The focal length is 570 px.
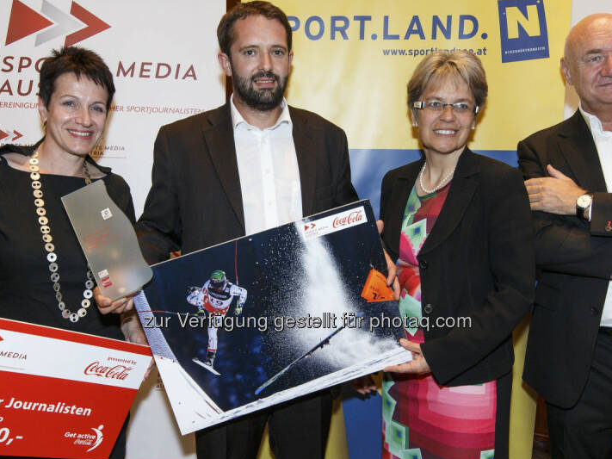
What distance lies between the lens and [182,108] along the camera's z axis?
2858 millimetres

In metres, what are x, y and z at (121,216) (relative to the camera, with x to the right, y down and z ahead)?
(-0.54, -0.04, 1.68)

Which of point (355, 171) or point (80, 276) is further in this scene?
point (355, 171)

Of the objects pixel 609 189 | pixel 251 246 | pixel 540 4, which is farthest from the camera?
pixel 540 4

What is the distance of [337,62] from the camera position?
281cm

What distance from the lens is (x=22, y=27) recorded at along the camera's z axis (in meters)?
2.73

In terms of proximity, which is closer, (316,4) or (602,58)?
(602,58)

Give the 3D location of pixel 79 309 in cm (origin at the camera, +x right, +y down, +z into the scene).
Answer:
(-75, 27, 187)

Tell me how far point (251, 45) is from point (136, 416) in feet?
6.25

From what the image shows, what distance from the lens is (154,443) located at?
283 centimetres

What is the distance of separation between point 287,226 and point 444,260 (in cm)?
54

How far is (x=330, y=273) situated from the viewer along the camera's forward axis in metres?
1.74

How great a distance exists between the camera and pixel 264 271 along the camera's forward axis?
1.73 meters

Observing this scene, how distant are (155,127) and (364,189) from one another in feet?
3.56

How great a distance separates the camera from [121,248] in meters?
1.65

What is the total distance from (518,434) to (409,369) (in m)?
1.25

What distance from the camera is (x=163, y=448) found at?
9.33ft

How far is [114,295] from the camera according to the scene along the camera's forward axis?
1.64 m

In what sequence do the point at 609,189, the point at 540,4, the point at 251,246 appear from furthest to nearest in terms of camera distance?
the point at 540,4
the point at 609,189
the point at 251,246

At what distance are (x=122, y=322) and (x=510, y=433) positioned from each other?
1.92 metres

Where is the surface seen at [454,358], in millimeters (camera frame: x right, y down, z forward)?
(473, 411, 1773)

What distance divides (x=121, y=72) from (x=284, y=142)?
4.03ft

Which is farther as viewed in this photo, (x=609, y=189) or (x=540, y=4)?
(x=540, y=4)
